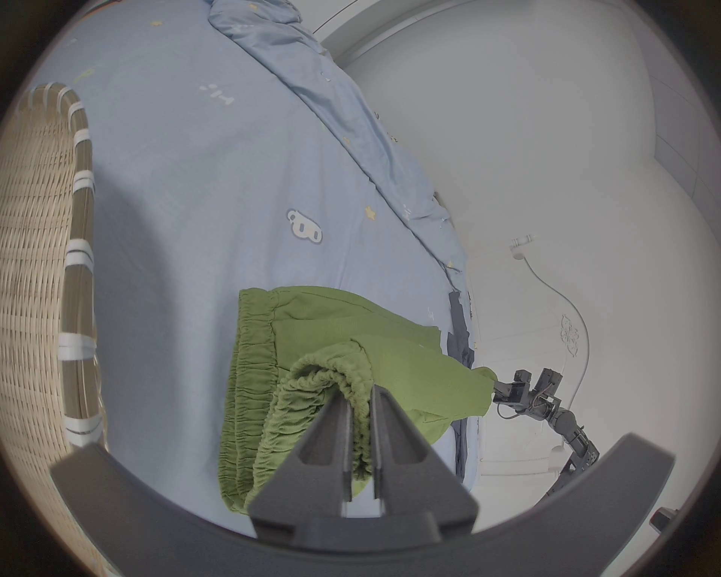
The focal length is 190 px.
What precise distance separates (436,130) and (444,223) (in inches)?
36.72

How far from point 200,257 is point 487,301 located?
133.1 centimetres

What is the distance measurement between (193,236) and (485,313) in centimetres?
131.2

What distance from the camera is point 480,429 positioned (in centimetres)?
76.7

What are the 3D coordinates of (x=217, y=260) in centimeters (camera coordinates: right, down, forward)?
(-11.6, -2.3, 13.4)

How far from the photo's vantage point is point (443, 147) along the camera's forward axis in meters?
1.154

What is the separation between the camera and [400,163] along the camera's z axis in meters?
0.463

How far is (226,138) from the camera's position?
0.501ft

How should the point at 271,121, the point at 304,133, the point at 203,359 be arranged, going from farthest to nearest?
the point at 304,133
the point at 271,121
the point at 203,359

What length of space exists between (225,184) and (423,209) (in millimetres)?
544

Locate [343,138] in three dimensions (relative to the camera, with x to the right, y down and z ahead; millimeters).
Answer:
(-37, -328, 360)

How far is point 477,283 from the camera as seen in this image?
1.183 meters

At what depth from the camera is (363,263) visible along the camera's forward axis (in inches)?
11.96

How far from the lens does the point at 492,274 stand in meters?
1.138

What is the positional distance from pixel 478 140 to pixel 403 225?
4.103 ft

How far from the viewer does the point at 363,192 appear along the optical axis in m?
0.374

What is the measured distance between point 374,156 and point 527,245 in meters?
1.263

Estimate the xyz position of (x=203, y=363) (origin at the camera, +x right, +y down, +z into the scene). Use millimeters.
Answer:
(-111, 53, 108)

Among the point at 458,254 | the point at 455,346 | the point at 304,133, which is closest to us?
the point at 304,133

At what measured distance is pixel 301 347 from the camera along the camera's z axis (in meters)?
0.157

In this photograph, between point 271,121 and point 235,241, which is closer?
point 235,241

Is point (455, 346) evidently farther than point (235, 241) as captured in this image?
Yes

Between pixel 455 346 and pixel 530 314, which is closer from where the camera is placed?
pixel 455 346
